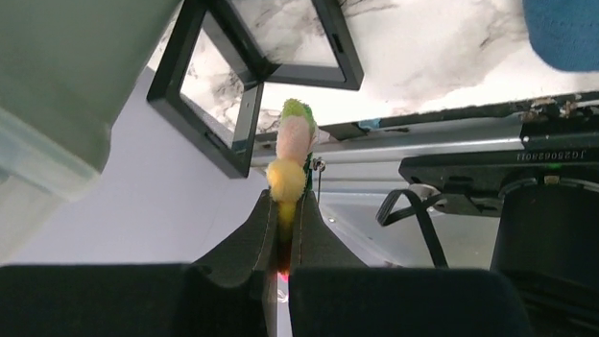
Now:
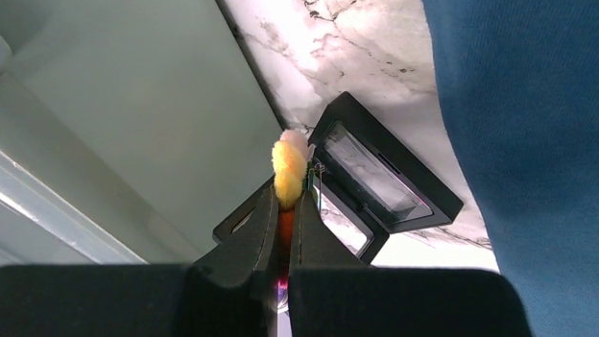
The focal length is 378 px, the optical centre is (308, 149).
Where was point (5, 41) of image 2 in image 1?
out of view
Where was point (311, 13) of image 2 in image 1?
out of view
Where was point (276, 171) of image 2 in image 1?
moved
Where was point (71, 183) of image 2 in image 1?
out of view
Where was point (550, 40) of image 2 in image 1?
out of view
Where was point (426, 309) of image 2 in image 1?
on the gripper
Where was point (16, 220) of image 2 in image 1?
out of view
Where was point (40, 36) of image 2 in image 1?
out of view
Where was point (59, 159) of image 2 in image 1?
out of view
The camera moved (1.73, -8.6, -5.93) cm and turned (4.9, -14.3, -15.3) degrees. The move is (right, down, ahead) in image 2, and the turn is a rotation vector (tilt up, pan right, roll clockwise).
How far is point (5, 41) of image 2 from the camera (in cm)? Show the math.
Match in image 1: out of view, so can't triangulate
Depth: about 11.7 cm
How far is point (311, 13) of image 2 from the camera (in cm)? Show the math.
Match in image 1: out of view, so can't triangulate
Depth: about 14.0 cm
